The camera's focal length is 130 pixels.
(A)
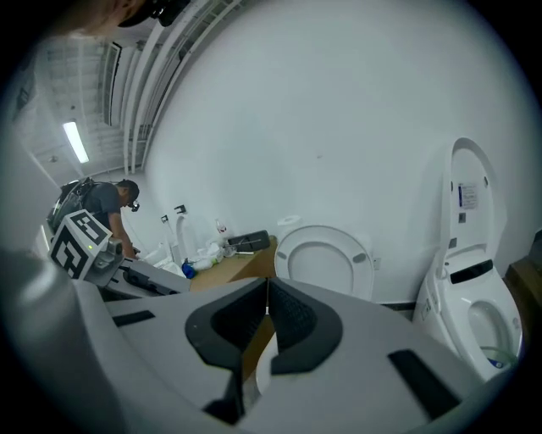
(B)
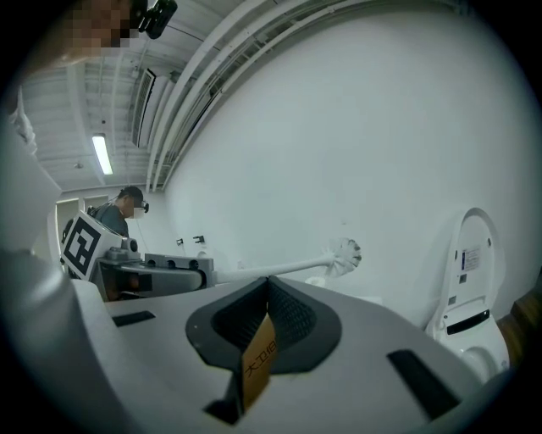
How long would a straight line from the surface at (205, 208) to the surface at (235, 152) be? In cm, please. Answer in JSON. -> {"value_cm": 81.4}
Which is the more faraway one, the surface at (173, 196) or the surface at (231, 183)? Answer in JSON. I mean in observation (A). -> {"value": "surface at (173, 196)"}
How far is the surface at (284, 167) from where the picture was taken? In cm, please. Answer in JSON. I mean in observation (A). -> {"value_cm": 68.0}
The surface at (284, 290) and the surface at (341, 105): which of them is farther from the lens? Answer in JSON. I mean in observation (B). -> {"value": "surface at (341, 105)"}
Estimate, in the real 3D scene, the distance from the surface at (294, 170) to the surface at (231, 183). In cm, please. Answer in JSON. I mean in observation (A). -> {"value_cm": 49.7}
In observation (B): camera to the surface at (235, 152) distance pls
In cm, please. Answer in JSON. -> {"value_cm": 107.4}
